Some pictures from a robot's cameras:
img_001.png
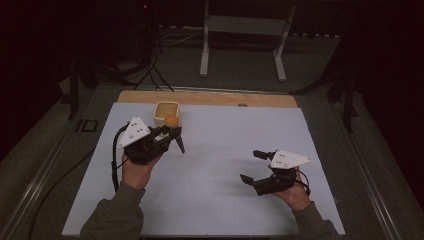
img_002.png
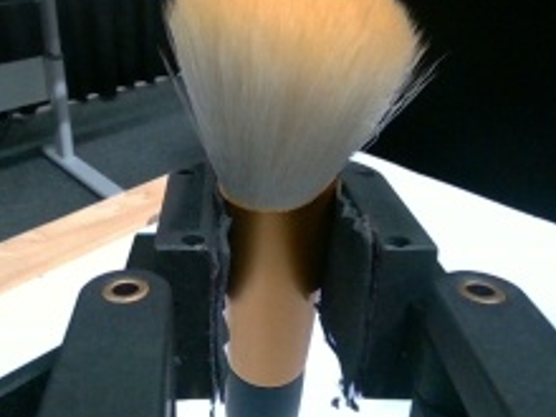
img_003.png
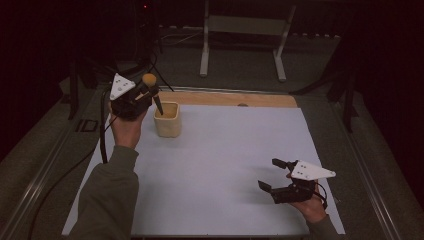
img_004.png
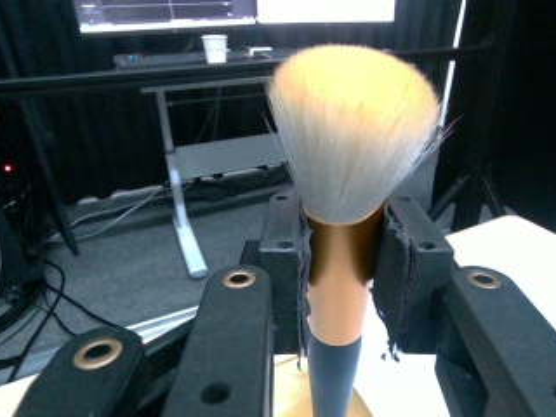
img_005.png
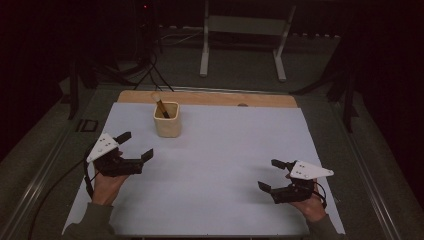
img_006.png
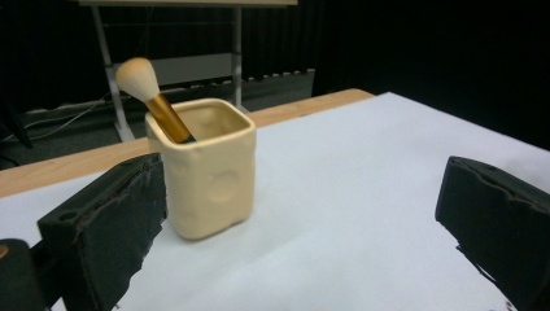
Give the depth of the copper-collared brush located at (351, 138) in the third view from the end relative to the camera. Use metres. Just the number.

0.07

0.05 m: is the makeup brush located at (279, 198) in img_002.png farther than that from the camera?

Yes.

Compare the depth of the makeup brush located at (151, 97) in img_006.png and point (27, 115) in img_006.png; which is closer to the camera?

makeup brush located at (151, 97) in img_006.png

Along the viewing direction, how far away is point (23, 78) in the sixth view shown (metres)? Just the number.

1.62

